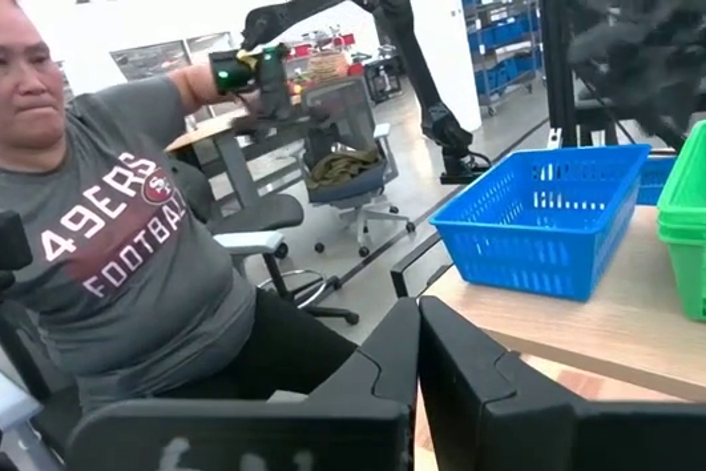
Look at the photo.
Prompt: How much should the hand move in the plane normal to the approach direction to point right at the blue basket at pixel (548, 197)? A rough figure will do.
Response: 0.15 metres to the right, 0.05 metres down

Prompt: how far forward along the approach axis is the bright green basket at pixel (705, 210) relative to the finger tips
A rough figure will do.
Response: ~0.11 metres

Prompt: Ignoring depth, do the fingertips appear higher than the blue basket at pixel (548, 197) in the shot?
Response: no

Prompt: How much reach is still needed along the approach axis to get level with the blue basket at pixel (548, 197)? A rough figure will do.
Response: ~0.29 metres

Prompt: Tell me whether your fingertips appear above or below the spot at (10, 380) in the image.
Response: above

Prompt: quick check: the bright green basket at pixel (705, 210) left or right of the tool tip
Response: right

